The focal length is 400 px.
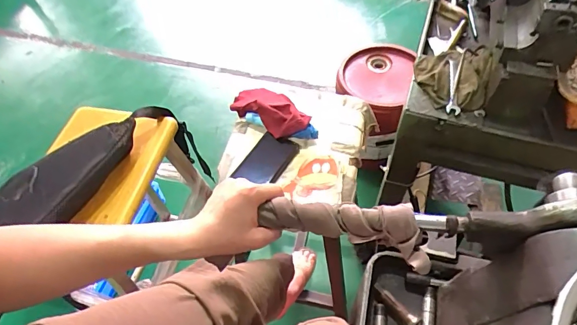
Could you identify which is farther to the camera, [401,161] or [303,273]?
[303,273]

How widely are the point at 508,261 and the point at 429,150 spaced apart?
440mm

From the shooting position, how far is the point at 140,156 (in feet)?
2.354

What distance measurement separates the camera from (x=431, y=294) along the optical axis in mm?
582

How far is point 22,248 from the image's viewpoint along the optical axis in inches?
13.42

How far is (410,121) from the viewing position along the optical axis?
0.760 metres

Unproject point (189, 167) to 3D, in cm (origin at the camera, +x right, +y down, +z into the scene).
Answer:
(-22.7, 1.1, 90.3)

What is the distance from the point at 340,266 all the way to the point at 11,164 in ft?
4.398

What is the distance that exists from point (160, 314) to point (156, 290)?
0.048 m

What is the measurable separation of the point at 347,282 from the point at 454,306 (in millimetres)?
820

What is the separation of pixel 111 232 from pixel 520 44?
0.695 meters

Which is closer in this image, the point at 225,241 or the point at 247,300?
the point at 225,241

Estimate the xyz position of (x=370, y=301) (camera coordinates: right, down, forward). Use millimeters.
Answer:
(121, 205, 584)

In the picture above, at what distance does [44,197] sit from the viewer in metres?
0.644

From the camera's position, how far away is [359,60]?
1.402 metres

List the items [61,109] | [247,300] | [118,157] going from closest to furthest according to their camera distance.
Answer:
[247,300] → [118,157] → [61,109]

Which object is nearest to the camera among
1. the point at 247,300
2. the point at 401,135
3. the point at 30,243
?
the point at 30,243

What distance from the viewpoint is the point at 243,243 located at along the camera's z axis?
415mm

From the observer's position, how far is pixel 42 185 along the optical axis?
64.1 centimetres

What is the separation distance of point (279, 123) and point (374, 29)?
1609mm

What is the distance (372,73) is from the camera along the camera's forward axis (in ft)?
4.520

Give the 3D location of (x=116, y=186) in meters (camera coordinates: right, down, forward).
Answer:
(-0.298, 0.041, 0.684)

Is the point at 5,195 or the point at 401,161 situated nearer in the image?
the point at 5,195
